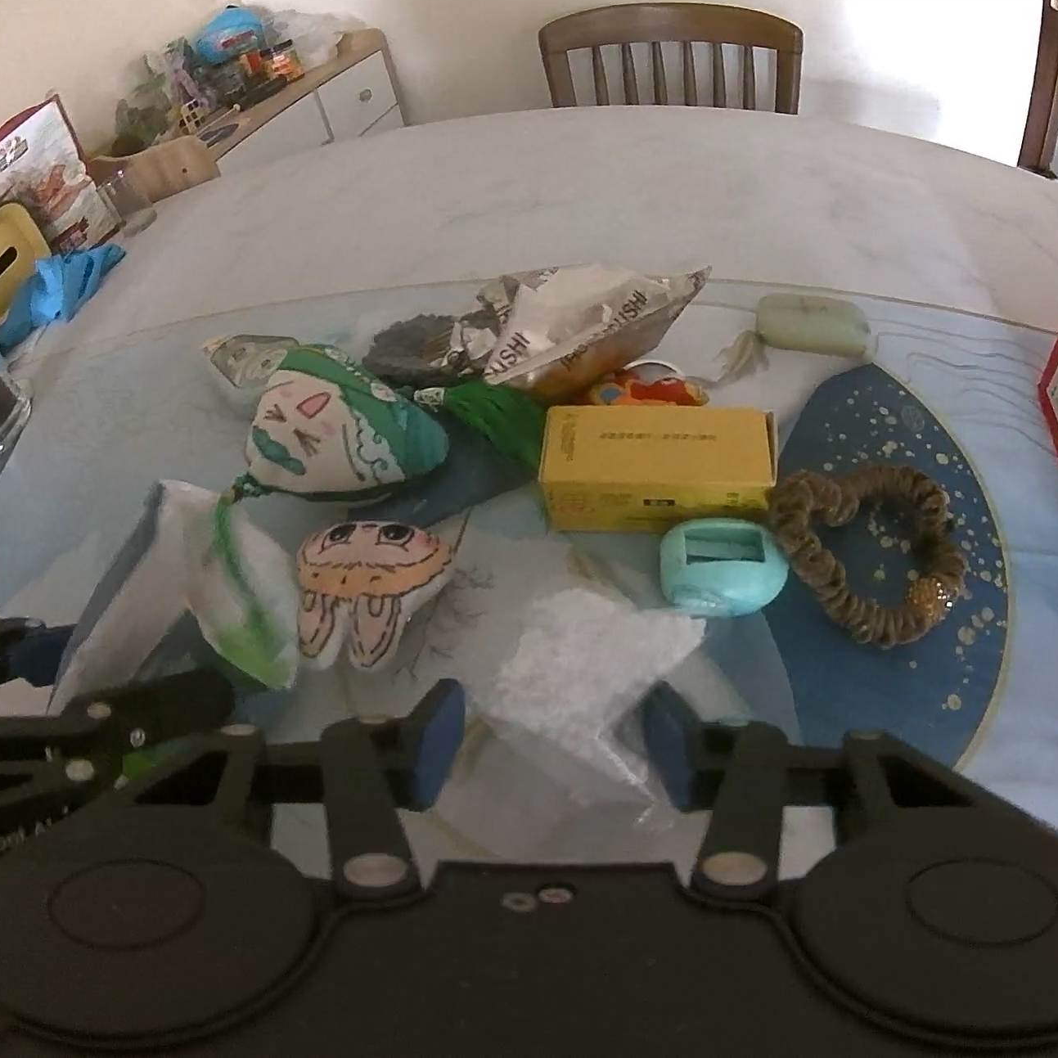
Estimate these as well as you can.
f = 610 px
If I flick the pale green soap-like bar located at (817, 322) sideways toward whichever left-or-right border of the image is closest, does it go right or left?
Right
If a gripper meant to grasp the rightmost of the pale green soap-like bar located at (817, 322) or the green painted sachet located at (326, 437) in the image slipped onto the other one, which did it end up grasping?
The green painted sachet
